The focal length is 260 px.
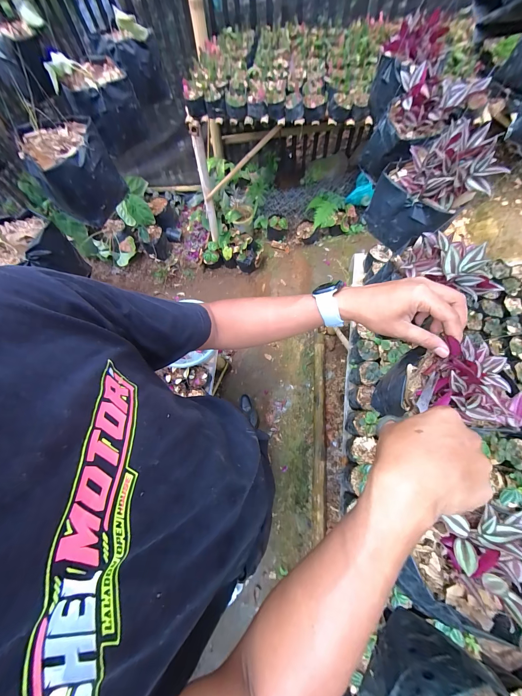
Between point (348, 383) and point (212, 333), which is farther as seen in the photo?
point (348, 383)

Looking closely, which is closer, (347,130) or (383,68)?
(383,68)

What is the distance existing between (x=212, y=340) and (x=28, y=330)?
26.2 cm

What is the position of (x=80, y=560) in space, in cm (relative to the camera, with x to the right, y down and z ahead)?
(-11.7, 13.8, 17.1)

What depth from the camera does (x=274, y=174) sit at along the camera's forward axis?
2.16 m

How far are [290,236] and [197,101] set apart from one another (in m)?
1.14

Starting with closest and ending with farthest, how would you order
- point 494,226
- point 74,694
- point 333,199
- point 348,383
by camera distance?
point 74,694 < point 348,383 < point 494,226 < point 333,199

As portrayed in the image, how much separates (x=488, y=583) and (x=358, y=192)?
7.882 ft

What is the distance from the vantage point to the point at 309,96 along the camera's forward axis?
1.32m

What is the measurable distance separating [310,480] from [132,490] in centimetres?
141.6

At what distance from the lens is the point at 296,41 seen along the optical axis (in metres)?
1.40

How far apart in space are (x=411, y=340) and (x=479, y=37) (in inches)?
12.99

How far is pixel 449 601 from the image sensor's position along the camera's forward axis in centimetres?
30.3

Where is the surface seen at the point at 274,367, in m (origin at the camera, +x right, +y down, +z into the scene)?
(0.100, 0.144, 1.959)

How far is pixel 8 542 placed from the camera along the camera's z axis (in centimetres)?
14.5

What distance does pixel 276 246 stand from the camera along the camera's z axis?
2200 mm

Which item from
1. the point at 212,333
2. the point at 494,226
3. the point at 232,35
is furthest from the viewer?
the point at 494,226

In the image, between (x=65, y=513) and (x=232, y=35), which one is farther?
(x=232, y=35)

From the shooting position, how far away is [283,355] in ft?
6.47

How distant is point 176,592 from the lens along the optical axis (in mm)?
223

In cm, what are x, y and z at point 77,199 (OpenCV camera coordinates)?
(-36.0, -29.2, 51.9)

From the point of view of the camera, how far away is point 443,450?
0.762 ft

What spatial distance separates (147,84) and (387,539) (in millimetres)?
1022
